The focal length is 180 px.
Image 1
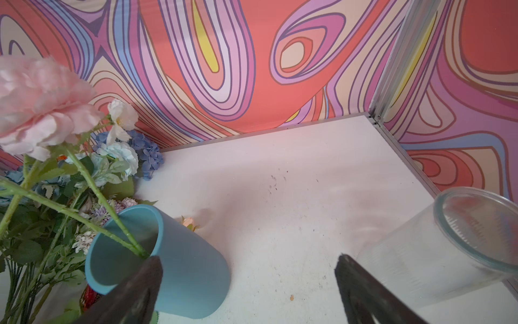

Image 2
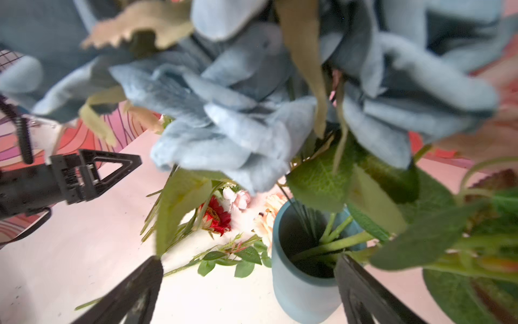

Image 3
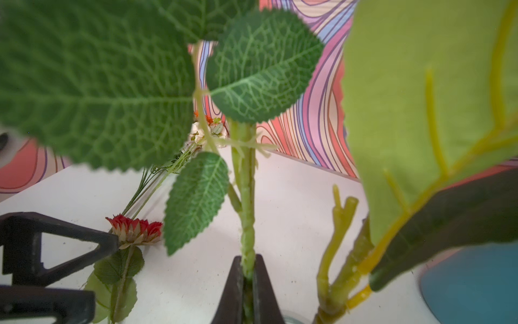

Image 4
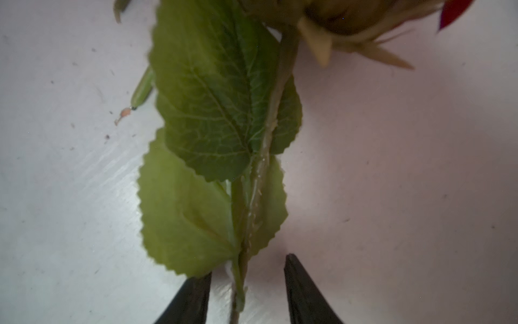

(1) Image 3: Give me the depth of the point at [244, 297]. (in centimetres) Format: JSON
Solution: {"value_cm": 6.7}
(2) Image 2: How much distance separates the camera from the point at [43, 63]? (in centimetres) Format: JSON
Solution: {"value_cm": 6.0}
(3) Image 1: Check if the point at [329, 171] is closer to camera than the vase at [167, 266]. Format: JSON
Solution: {"value": false}
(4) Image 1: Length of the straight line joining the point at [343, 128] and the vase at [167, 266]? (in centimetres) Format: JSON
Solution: {"value_cm": 52.0}
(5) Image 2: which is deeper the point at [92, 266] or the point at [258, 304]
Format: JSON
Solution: {"value": "point at [92, 266]"}
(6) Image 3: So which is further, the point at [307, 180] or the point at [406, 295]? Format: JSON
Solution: {"value": "point at [307, 180]"}
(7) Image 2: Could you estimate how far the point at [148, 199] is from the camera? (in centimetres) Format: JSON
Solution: {"value_cm": 46.5}
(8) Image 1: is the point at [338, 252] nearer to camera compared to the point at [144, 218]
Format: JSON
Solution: {"value": false}
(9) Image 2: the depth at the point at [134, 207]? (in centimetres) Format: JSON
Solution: {"value_cm": 45.6}
